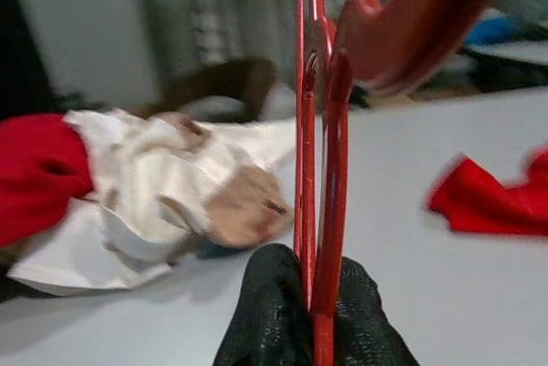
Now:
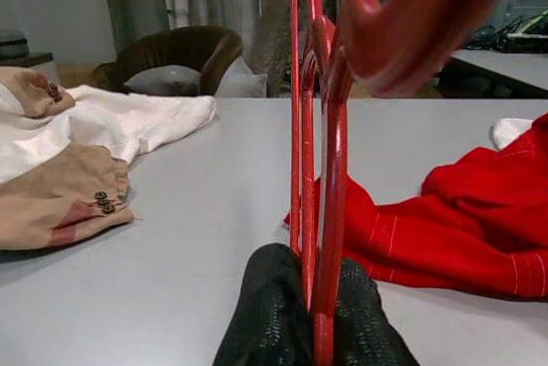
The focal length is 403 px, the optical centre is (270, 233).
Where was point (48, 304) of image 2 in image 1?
hidden
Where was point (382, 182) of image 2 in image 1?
[487, 167]
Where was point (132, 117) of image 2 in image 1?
[247, 141]
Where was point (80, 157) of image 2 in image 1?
[247, 175]
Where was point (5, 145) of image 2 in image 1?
[197, 171]
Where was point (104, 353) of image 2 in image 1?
hidden
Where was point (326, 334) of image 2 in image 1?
on the gripper
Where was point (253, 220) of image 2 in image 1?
[399, 206]
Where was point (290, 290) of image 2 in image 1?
on the gripper
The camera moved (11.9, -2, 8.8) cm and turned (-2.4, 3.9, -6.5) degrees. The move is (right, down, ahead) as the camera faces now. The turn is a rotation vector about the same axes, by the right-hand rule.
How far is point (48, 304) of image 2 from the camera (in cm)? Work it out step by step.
In image 1: hidden, so can't triangulate
Depth ~ 23.9 cm
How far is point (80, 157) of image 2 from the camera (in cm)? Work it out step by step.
In image 1: (247, 175)
Lens distortion: small
Without the rotation = (247, 175) rotated by (2.4, -3.9, 6.5) degrees = (227, 153)
Parallax in x = 227 - 80 = 147 px
Pixels from centre = 227 - 270 = -43 px
Depth = (focal length * move right - pixels from centre * move ahead) / parallax = (403 * 11.9 - (-43) * 8.8) / 147 = (4795.7 - (-378.4)) / 147 = 5174.1 / 147 = 35.2 cm
